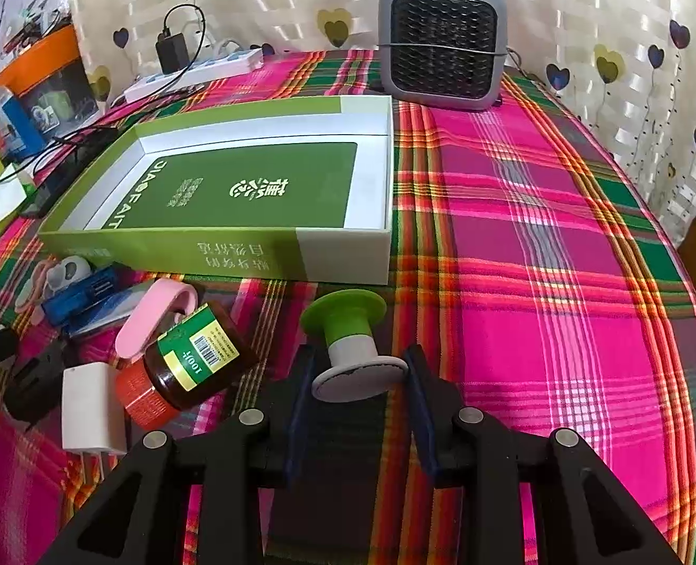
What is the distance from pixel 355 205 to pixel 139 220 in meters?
0.152

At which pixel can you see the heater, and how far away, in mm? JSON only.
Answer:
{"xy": [444, 51], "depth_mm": 221}

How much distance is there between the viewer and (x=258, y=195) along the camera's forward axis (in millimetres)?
197

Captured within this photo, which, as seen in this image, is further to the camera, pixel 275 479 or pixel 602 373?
pixel 602 373

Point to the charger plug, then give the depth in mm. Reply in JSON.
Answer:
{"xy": [90, 399], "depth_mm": 100}

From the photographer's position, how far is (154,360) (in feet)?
0.330

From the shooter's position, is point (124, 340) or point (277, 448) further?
point (124, 340)

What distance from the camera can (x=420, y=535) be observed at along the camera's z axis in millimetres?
86

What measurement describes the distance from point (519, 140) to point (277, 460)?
0.287 m

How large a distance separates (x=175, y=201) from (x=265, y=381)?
15.0cm

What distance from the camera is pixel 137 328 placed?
4.65 inches

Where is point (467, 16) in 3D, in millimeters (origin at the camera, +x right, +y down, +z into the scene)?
(98, -221, 189)

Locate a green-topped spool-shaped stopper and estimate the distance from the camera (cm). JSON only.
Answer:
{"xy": [346, 336], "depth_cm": 10.7}

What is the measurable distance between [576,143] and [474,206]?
181 millimetres

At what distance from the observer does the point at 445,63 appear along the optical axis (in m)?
0.230

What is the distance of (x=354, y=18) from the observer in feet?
1.291

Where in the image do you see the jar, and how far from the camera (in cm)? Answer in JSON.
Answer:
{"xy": [190, 363], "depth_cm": 10.3}

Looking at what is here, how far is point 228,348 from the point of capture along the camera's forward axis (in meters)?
0.107

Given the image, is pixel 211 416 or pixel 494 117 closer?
pixel 211 416

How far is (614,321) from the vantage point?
4.99 inches

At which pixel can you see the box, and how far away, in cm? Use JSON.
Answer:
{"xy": [253, 257], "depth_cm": 14.3}

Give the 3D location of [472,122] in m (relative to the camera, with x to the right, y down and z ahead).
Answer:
(0.112, -0.144, 0.254)
